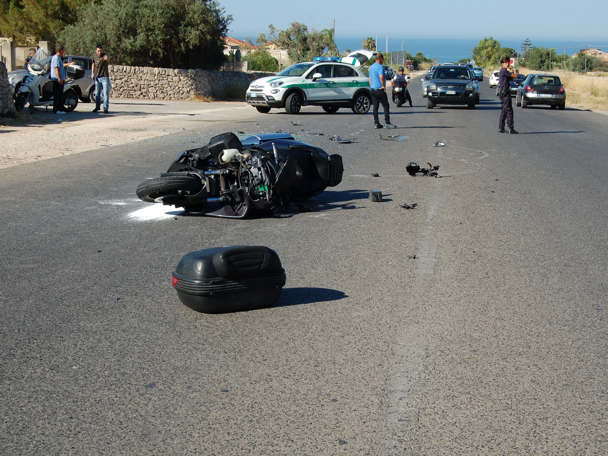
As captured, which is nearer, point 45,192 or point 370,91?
point 45,192

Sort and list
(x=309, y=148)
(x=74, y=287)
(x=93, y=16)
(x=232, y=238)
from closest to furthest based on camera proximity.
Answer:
(x=74, y=287), (x=232, y=238), (x=309, y=148), (x=93, y=16)

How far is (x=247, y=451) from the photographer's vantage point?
294cm

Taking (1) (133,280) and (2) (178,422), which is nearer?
(2) (178,422)

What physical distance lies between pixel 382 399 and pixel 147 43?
29.7 metres

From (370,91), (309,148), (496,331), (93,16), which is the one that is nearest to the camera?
(496,331)

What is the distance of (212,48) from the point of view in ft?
108

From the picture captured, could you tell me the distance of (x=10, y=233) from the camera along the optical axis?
265 inches

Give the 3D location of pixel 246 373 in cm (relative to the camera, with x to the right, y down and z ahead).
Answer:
(-32, 80, 370)

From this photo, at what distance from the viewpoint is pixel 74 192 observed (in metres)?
8.90

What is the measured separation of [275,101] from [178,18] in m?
9.99

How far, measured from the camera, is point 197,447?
297cm

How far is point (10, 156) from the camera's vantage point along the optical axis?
1214cm

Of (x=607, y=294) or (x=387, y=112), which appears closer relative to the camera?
(x=607, y=294)

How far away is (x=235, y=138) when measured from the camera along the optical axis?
743 centimetres

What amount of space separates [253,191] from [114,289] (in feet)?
8.44

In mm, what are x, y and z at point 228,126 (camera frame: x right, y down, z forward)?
(-2100, -2802, 18497)

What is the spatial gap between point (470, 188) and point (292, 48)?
63.6m

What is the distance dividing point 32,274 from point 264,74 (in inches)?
1441

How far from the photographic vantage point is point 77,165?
11202mm

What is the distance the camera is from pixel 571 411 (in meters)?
3.32

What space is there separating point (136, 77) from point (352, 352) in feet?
95.5

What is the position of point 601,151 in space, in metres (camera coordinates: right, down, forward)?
(6.27, -1.60, 14.15)
